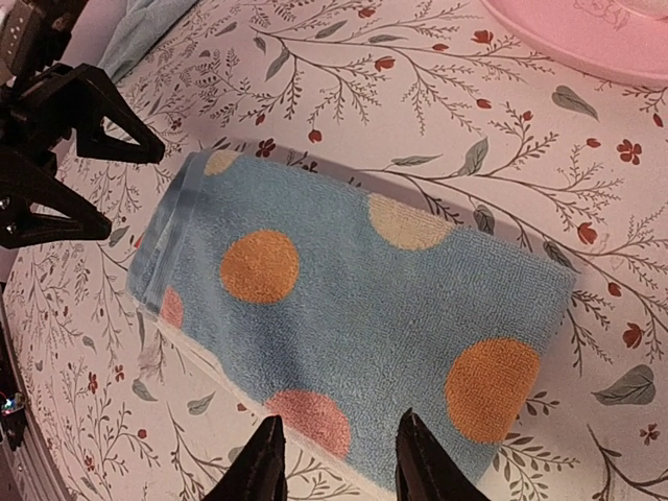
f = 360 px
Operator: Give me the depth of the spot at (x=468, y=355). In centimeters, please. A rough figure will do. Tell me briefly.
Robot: The spot at (x=468, y=355) sits 14 centimeters from the camera.
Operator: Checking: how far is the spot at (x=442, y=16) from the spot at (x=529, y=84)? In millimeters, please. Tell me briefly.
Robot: The distance of the spot at (x=442, y=16) from the spot at (x=529, y=84) is about 96 millimeters.
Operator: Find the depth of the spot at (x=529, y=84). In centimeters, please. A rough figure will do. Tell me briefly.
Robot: The depth of the spot at (x=529, y=84) is 18 centimeters.
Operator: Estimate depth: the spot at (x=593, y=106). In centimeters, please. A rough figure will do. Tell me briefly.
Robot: From the viewpoint of this photo, the spot at (x=593, y=106) is 16 centimeters away.
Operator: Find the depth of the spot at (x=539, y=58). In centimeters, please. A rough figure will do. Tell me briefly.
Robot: The spot at (x=539, y=58) sits 18 centimeters from the camera.
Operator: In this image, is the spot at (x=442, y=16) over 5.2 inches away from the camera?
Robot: Yes
